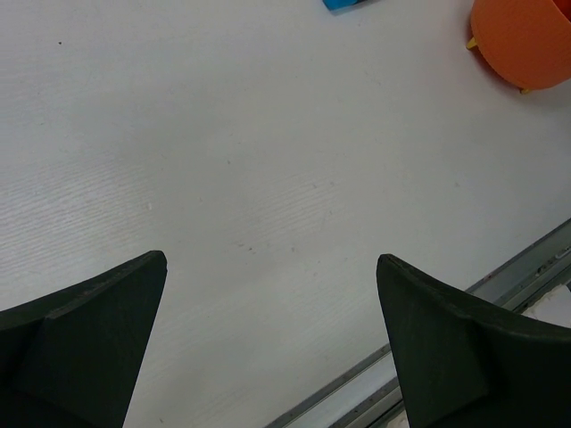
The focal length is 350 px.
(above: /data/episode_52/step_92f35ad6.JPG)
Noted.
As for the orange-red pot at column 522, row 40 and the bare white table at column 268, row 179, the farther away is the orange-red pot.
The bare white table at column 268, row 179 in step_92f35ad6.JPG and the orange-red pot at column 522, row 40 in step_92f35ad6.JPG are 30.1 cm apart.
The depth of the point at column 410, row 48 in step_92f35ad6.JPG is 37.4 cm.
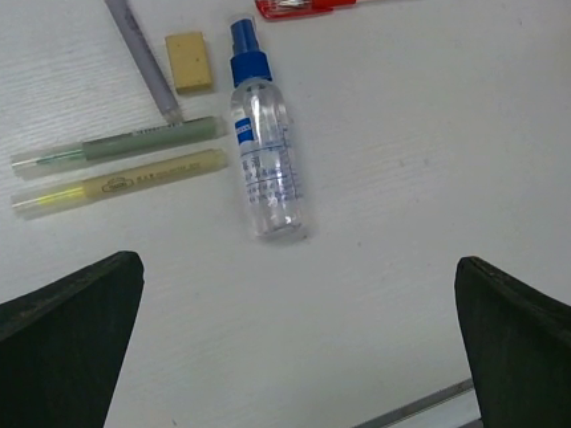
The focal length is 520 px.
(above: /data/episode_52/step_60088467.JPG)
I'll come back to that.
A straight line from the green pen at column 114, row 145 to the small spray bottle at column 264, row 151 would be 8.5 cm long.
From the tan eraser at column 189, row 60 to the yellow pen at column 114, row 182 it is 8.3 cm.
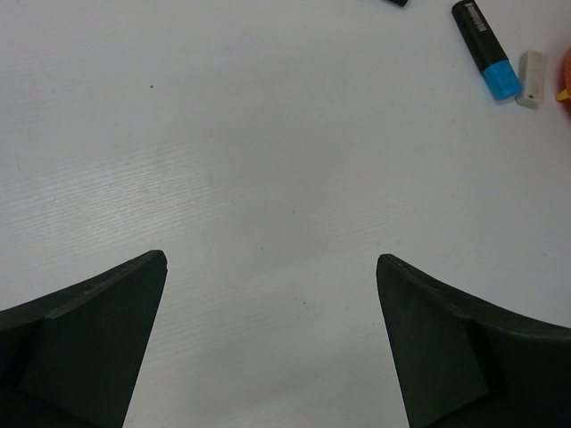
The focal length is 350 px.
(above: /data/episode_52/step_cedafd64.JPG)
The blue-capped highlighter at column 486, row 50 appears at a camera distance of 32.6 cm.
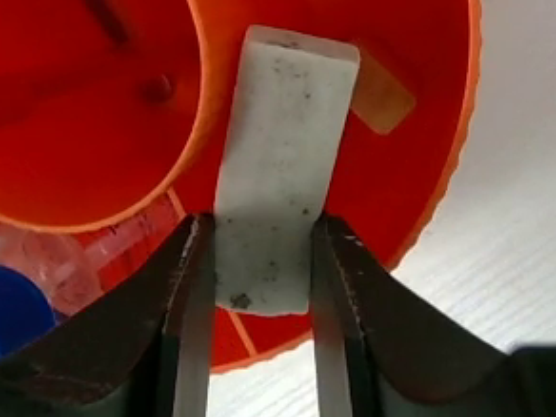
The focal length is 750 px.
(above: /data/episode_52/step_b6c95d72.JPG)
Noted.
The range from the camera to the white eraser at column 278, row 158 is 13.7 cm.
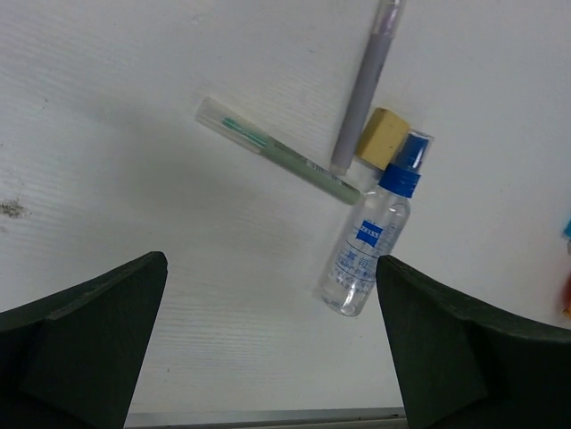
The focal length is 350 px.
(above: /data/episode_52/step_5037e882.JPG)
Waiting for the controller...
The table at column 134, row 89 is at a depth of 16.3 cm.
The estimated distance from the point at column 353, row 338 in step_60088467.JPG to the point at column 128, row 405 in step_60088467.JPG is 13.7 cm.
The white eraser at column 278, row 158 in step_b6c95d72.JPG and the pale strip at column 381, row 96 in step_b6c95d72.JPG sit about 7.9 cm from each other.
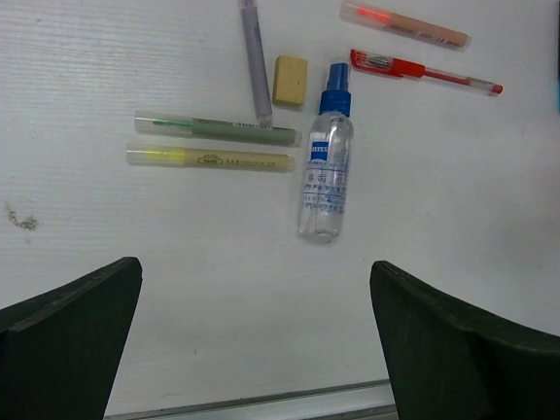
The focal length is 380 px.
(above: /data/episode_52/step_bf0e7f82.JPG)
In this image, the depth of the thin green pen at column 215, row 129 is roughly 26.7 cm.
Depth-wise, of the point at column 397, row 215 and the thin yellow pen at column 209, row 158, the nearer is the thin yellow pen at column 209, row 158.
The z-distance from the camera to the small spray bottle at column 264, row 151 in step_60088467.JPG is 29.1 cm.
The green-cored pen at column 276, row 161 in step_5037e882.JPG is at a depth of 19.9 cm.
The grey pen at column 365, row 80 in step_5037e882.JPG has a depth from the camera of 19.7 cm.
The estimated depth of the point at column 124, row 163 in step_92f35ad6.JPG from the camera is 25.8 cm.
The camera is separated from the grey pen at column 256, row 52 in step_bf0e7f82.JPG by 27.4 cm.
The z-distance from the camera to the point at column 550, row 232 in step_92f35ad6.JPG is 37.9 cm.
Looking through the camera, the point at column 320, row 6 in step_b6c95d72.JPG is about 21.0 cm away.
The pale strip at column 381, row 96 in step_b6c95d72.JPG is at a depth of 20.7 cm.
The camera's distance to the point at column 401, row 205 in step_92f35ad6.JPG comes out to 32.5 cm.
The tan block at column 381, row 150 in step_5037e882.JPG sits 21.5 cm from the camera.
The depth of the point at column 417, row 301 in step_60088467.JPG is 33.0 cm.
